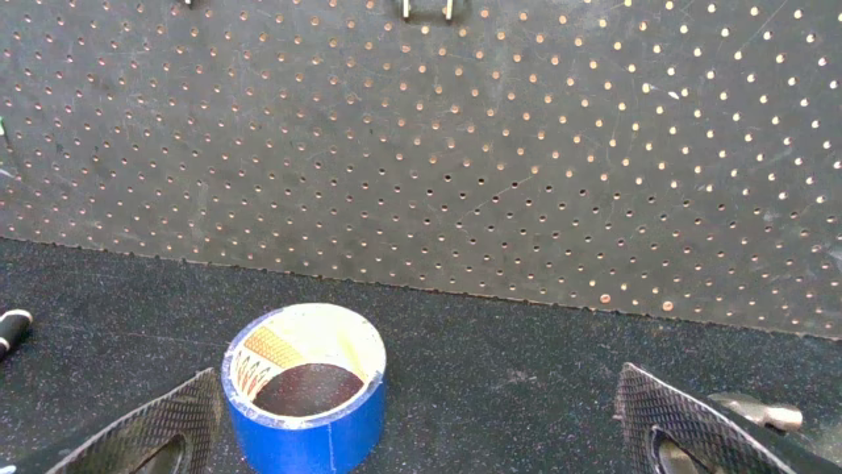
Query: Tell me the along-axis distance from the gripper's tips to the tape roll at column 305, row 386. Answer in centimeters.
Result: Along the tool axis, the tape roll at column 305, row 386 sits beyond the tool tip by 13.0 centimeters.
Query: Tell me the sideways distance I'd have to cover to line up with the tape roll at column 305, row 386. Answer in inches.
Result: The off-center distance of the tape roll at column 305, row 386 from the gripper centerline is 3.0 inches to the left.
